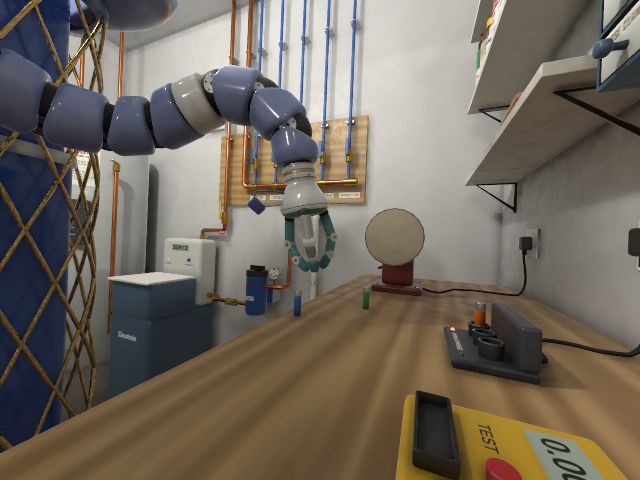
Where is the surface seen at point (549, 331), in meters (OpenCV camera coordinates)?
(0.406, 0.162, 0.447)

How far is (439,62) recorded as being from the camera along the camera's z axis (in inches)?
45.42

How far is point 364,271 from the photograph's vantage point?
1269 mm

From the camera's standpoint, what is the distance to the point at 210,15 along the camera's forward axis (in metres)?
1.654

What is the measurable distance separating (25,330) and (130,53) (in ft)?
7.797

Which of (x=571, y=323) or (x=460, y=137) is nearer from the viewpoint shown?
(x=571, y=323)

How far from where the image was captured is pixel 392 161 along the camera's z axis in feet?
4.021

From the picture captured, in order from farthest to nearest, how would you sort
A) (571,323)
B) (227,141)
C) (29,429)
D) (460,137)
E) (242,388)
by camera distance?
1. (227,141)
2. (460,137)
3. (29,429)
4. (571,323)
5. (242,388)

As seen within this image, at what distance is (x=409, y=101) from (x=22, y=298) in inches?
58.25

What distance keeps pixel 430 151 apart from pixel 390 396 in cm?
116.4

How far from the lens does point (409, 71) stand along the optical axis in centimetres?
120.3

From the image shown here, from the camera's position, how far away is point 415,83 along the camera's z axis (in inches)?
46.91

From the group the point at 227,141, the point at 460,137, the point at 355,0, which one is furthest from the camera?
the point at 227,141

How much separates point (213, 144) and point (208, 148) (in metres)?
0.048

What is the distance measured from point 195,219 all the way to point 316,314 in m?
1.505

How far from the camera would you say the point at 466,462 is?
0.144 meters

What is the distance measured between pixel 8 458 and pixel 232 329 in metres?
1.521

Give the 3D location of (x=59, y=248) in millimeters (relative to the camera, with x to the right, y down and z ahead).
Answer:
(-629, 21, 611)

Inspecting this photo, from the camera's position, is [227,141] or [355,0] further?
[227,141]

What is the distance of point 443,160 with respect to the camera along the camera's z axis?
3.743 ft

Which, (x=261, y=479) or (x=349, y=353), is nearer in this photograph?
(x=261, y=479)

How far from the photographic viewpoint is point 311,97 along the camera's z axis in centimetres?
139.6

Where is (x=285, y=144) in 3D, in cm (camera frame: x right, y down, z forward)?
(-5.7, -15.9, 42.0)
